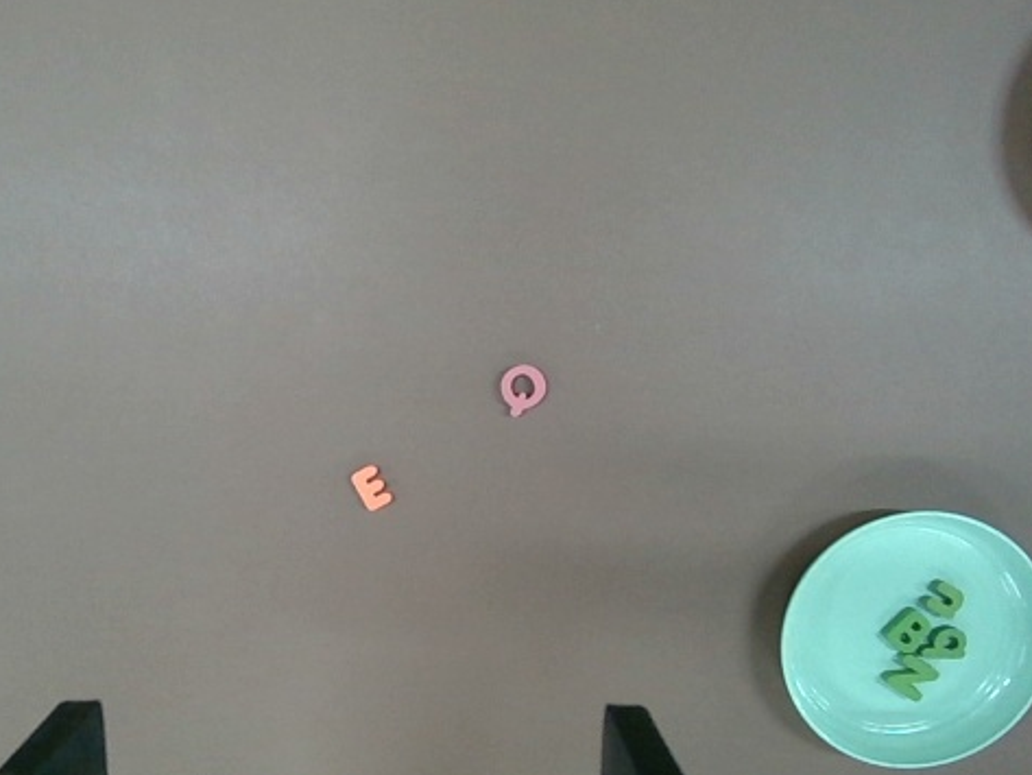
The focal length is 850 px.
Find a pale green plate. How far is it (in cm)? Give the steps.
Pixel: (876, 570)
Opposite edges: (917, 511), (917, 767)
Apparent size = 767 − 511 = 256 px
Physical size ≈ 19.7 cm
Depth = focal length × physical size / apparent size = 850 × 19.7 / 256 = 65.4 cm
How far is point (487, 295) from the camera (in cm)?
62.6
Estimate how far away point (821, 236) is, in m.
0.612
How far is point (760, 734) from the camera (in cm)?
66.2
